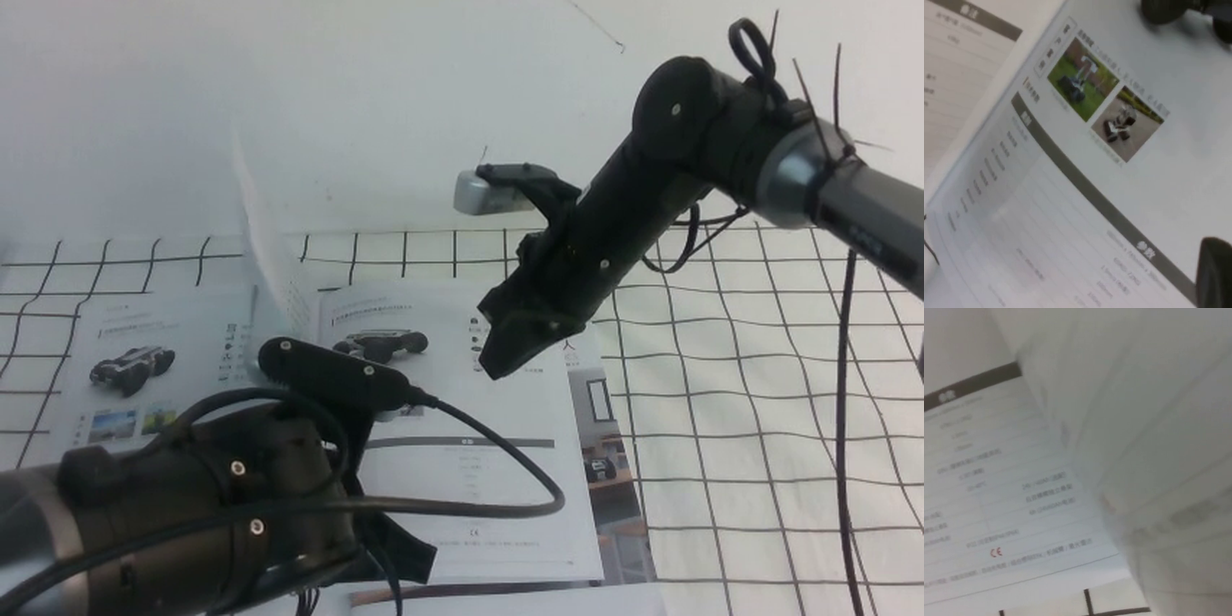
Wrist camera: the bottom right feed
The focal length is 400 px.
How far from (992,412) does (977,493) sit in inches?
1.89

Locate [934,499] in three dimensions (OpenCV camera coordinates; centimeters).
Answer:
(-8.6, 2.2, 24.7)

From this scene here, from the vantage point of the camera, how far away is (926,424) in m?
0.244

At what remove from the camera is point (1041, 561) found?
0.764ft

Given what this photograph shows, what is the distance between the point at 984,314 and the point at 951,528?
0.415 ft

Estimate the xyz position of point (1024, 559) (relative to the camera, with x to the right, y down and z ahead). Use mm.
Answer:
(-31, 56, 235)

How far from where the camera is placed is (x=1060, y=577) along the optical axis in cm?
23.1

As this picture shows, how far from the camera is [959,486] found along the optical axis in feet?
0.795

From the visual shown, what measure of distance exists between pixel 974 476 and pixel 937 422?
1.52 inches

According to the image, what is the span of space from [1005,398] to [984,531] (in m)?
0.078

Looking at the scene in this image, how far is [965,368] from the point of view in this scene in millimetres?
241

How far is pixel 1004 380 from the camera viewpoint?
236 mm

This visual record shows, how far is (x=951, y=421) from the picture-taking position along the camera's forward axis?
241 millimetres

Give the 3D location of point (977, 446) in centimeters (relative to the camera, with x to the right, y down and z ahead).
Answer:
(-5.8, -0.9, 23.7)

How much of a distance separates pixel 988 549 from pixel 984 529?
0.012 m

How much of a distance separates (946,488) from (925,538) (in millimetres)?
34

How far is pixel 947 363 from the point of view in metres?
0.243

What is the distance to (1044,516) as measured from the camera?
0.231 metres
